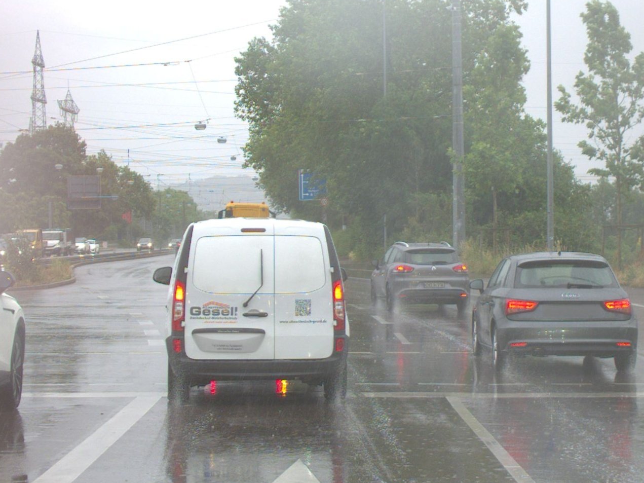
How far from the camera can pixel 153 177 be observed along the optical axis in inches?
633

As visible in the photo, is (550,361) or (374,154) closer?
(550,361)

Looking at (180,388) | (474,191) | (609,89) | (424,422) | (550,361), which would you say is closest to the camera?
(424,422)

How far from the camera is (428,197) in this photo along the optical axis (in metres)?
71.1

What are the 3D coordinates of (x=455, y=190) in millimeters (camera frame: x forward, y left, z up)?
(76517, -5893, 2229)

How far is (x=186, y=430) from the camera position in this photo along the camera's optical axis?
16.0 metres

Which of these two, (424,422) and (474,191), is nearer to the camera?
(424,422)

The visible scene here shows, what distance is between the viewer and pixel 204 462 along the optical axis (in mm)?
16027

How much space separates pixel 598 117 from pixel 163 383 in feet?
113

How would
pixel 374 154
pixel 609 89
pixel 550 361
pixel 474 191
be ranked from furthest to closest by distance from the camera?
pixel 374 154, pixel 474 191, pixel 609 89, pixel 550 361

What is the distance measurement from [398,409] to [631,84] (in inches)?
1351

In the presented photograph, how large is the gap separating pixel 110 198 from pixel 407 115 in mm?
59606

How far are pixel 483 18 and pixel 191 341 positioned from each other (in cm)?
6531

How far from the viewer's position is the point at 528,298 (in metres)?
19.9

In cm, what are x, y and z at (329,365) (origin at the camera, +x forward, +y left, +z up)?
(1603, -7, -113)

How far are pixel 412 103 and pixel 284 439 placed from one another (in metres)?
61.0

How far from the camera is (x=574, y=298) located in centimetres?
1973

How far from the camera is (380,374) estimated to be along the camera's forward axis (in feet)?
52.4

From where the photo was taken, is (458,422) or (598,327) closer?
(458,422)

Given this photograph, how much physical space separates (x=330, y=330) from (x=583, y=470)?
4.94 meters

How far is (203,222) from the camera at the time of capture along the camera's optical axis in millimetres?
15989

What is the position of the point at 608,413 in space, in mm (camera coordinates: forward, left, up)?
(19679, -3254, -1943)

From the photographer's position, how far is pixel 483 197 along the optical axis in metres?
70.7
